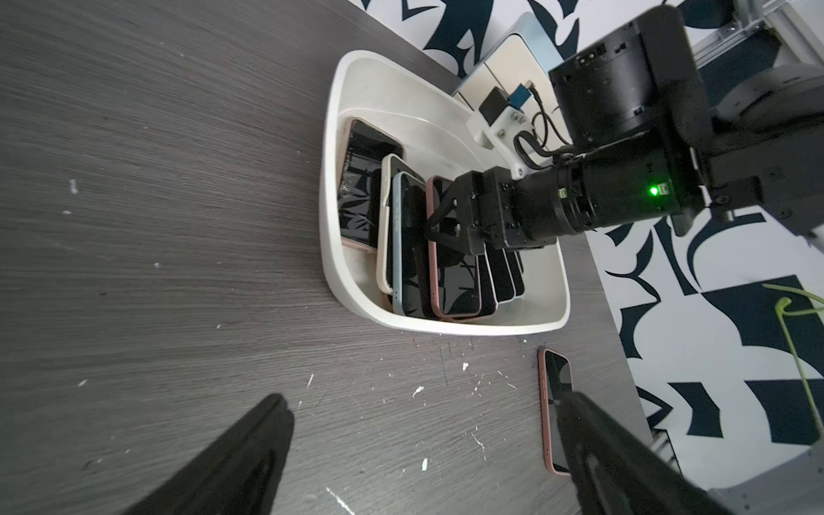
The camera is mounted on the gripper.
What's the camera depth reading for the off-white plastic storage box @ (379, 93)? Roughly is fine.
Around 350mm.
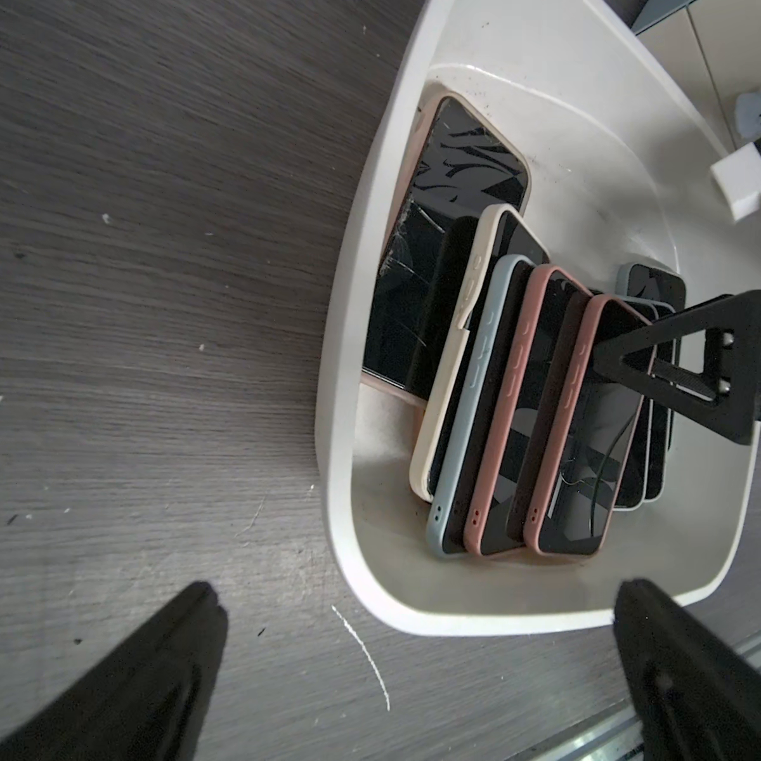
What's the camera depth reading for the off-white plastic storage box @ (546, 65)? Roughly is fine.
Around 237mm.
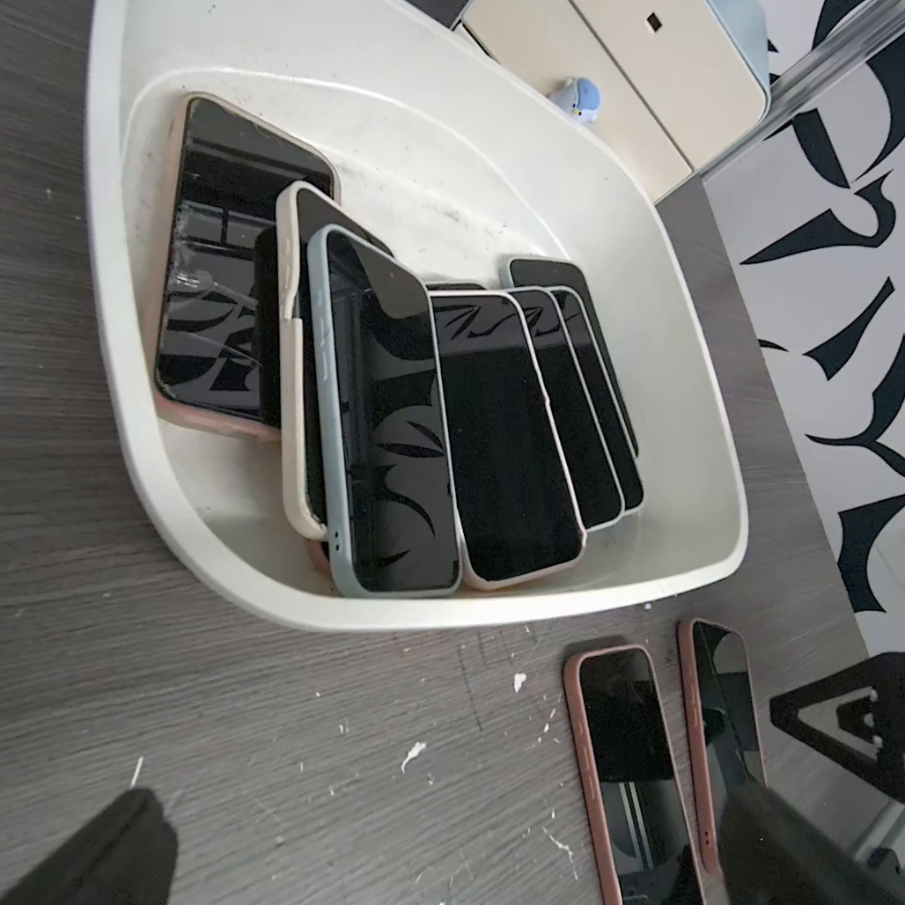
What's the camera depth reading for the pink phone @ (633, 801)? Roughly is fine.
Around 325mm.
